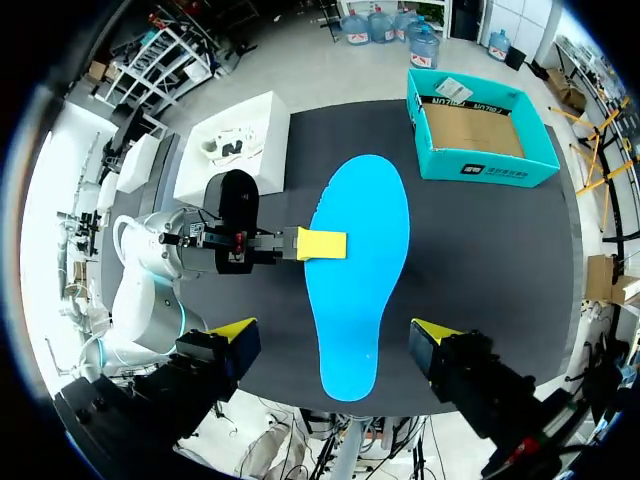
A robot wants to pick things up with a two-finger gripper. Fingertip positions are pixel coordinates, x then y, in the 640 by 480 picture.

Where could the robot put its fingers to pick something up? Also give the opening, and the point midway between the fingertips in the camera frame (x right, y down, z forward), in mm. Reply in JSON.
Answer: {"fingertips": [[303, 271], [304, 215]], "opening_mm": 52, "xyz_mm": [-29, -3, 194]}

